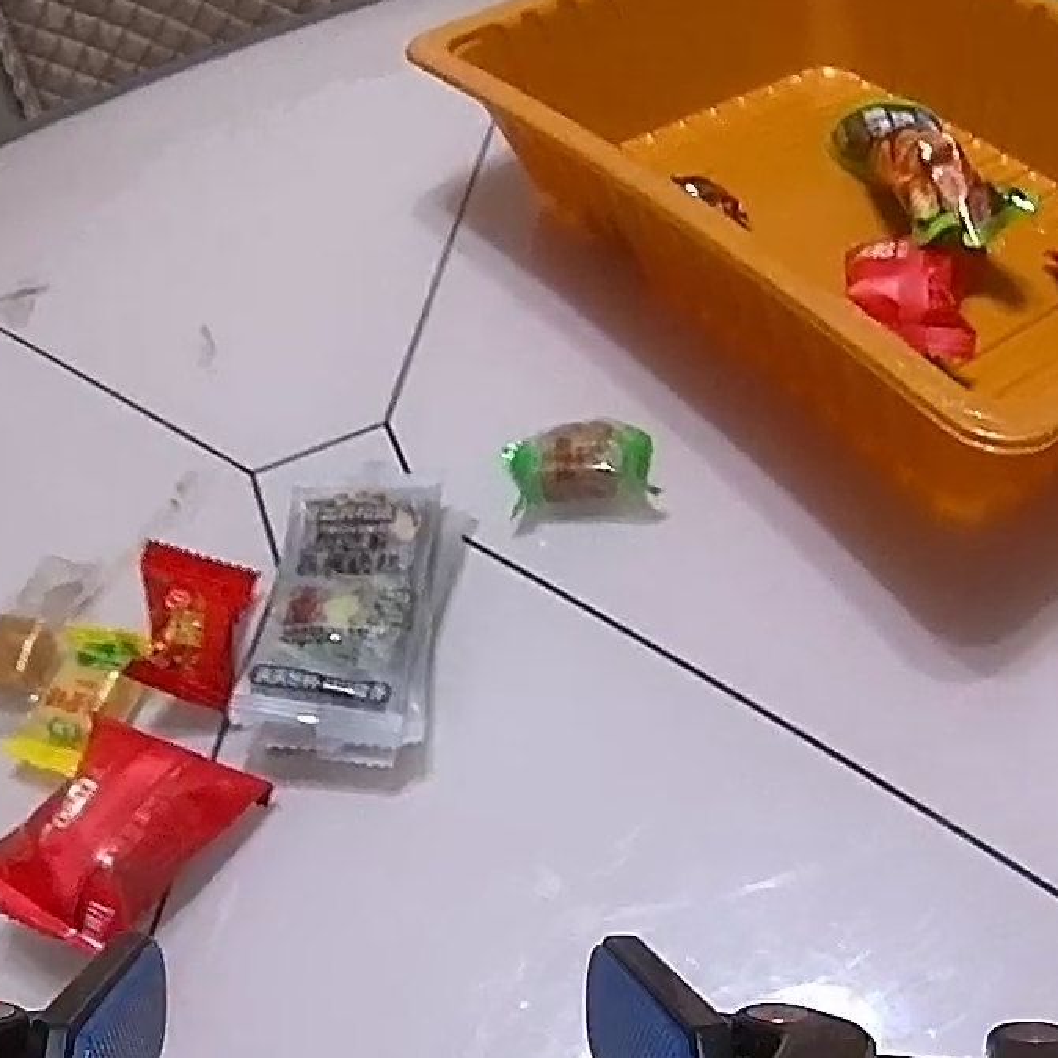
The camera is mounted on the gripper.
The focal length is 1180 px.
If someone said the green-wrapped sweet is to the right of the large red packet seen at x=105, y=834 in this photo, would they be wrong?
A) yes
B) no
B
To switch this shot from landscape to portrait, suppose you rotate it a quarter turn to the right, clockwise. Would the yellow candy seen at x=66, y=708 then sit below or above the green-wrapped sweet?
A) below
B) above
B
Suppose the image is a map with north at the top. Is the green-wrapped sweet north of the large red packet seen at x=105, y=834?
A) no
B) yes
B
Which of the grey packet seen at x=349, y=622 or the large red packet seen at x=105, y=834 would a right-to-left scan of the image pass over first?
A) the large red packet
B) the grey packet
B
Moving the yellow candy seen at x=66, y=708 away from the photo's centre by pushing: which side is the pusher on, right or left?
A) left
B) right
B
